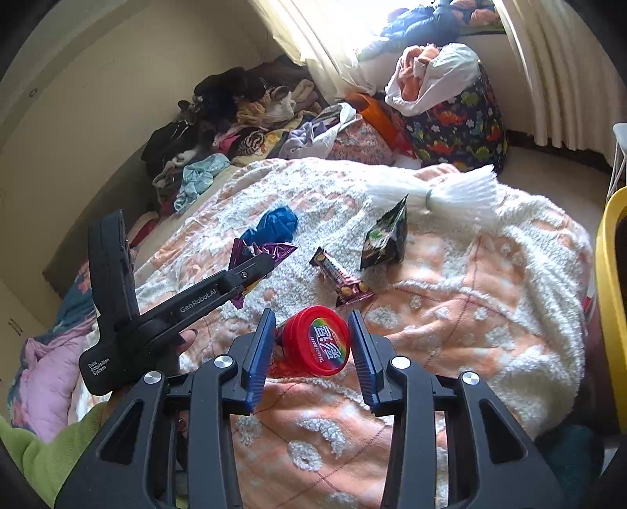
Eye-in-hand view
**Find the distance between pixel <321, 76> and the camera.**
134.3 centimeters or so.

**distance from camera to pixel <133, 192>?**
Estimated at 165.0 centimeters.

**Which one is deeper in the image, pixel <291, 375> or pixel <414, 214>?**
Pixel <414, 214>, by depth.

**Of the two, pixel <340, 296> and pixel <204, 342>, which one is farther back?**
Pixel <204, 342>.

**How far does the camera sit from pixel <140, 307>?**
That's 46.4 centimeters.

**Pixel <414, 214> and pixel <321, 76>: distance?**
It's about 166.1 centimeters.

